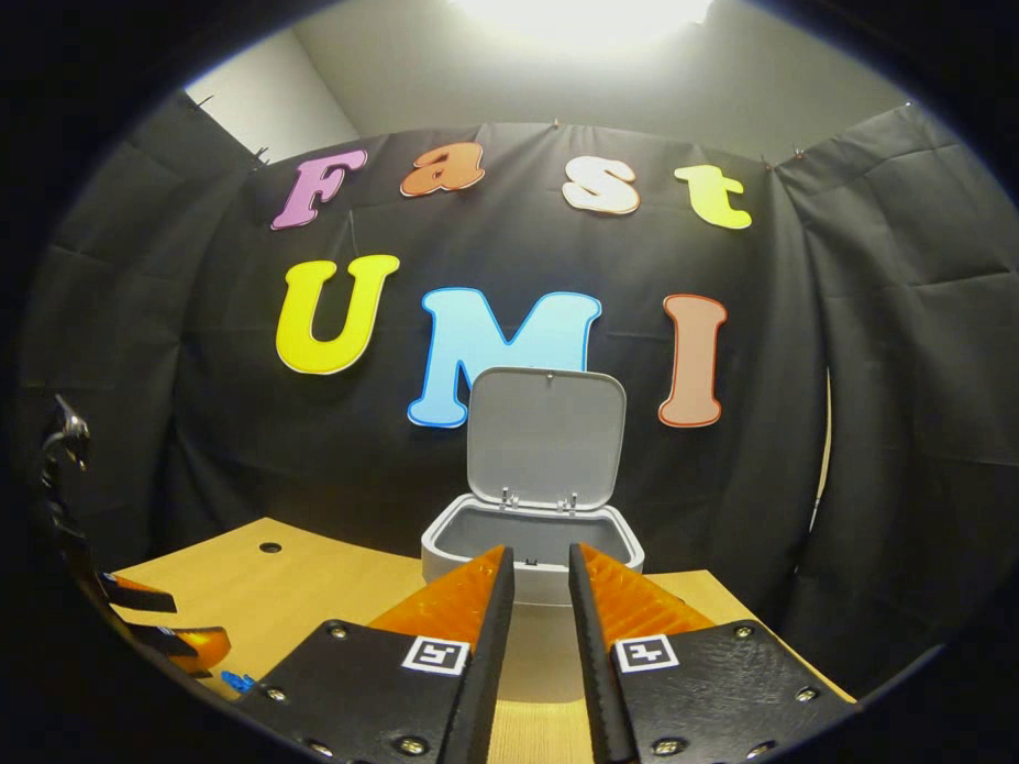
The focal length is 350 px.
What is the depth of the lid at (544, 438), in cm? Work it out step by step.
Real span ~ 19.0 cm
Opposite edges: (467, 432), (621, 444)
Span in pixels = sqrt((621 - 467)**2 + (444 - 432)**2) = 154 px
Distance = focal length * real span / span in pixels = 350 * 19.0 / 154 = 43.2 cm
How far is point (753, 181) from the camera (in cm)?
67.3
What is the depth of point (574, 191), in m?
0.668
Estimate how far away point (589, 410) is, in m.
0.416
